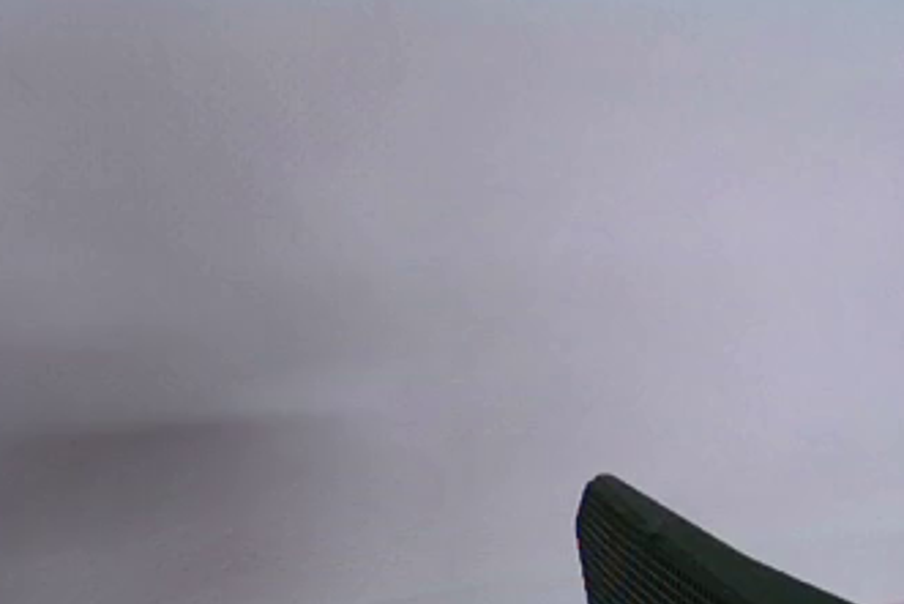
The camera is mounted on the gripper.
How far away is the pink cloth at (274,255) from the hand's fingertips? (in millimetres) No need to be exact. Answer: 48 mm
